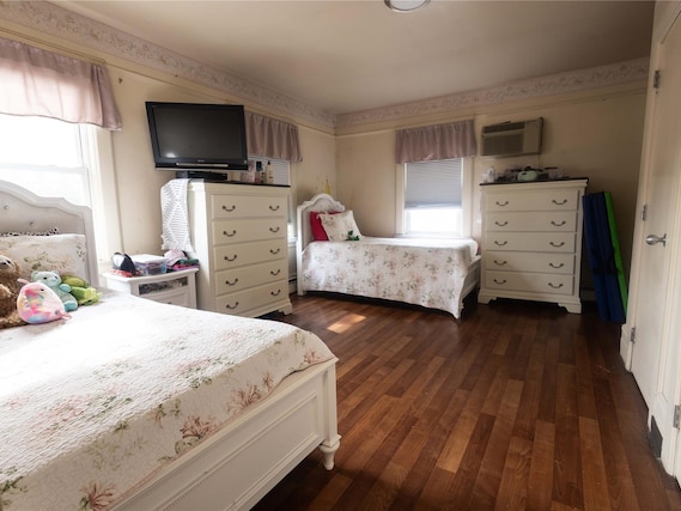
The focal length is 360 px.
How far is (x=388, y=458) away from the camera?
4.88 feet

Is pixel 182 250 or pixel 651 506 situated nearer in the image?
pixel 651 506

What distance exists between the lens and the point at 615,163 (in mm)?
3408

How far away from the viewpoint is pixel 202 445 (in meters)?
0.94

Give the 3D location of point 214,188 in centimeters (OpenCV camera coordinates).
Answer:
(-92, -50, 271)

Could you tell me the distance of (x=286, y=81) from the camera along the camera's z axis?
12.1 feet

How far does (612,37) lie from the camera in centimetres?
277

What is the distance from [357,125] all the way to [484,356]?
3464mm

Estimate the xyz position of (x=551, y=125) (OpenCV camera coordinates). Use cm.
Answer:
(218, -135, 365)

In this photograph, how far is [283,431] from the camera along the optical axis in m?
1.23

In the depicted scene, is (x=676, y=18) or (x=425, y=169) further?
(x=425, y=169)

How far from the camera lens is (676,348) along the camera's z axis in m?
1.36

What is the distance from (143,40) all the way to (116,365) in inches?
107

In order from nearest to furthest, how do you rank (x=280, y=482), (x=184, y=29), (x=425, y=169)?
(x=280, y=482), (x=184, y=29), (x=425, y=169)

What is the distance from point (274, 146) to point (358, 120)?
141 centimetres

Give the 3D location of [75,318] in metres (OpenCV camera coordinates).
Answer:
(-1.11, 0.27, 1.57)

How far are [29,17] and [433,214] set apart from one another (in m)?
3.85

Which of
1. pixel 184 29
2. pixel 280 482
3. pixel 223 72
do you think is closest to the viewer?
pixel 280 482

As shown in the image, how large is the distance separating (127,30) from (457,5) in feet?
7.57

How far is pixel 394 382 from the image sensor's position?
6.95 ft

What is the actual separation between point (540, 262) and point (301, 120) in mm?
3080

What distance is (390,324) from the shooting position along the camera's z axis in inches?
122

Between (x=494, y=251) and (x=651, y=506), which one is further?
(x=494, y=251)
